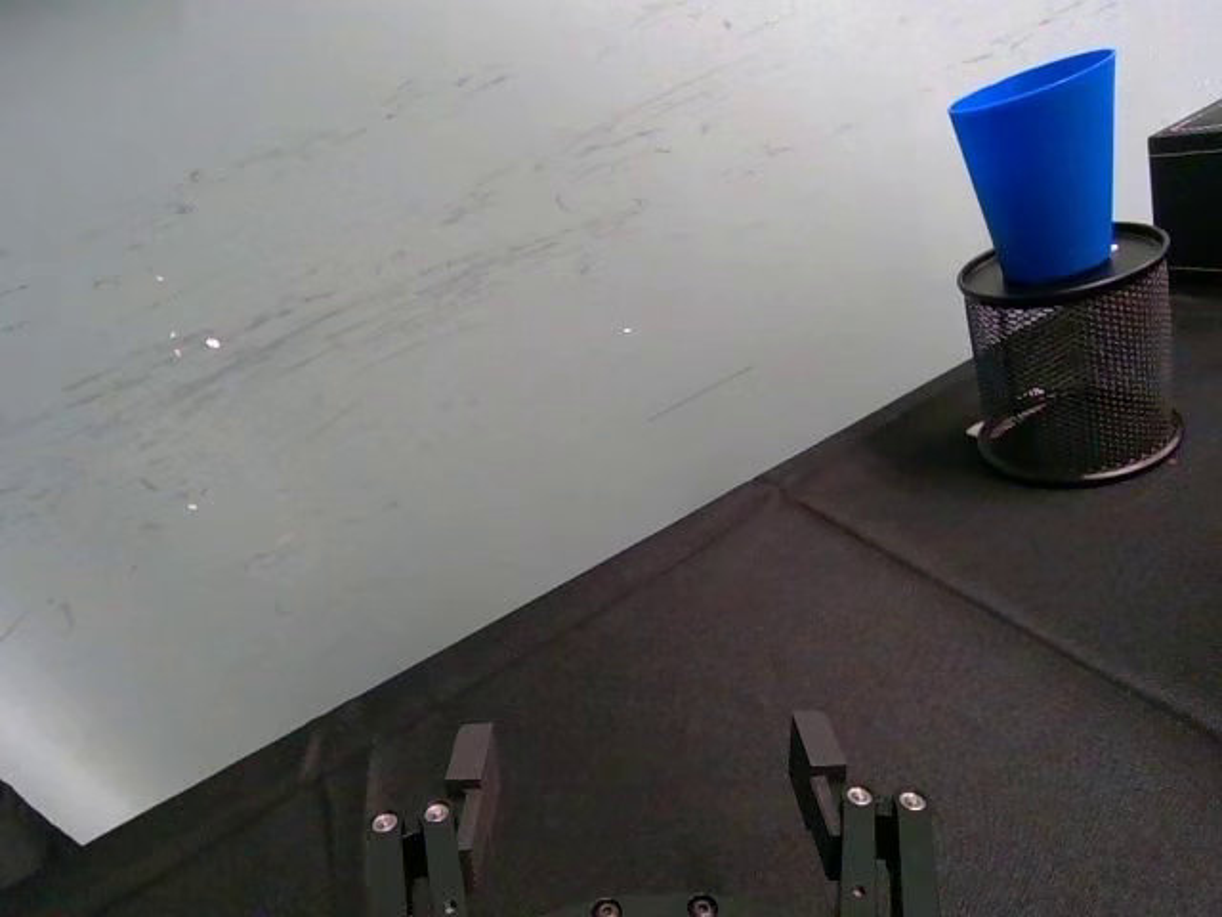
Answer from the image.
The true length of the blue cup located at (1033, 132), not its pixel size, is 9.3 cm.
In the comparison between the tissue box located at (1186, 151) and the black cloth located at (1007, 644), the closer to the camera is the black cloth.
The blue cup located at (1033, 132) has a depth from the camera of 30.0 cm.
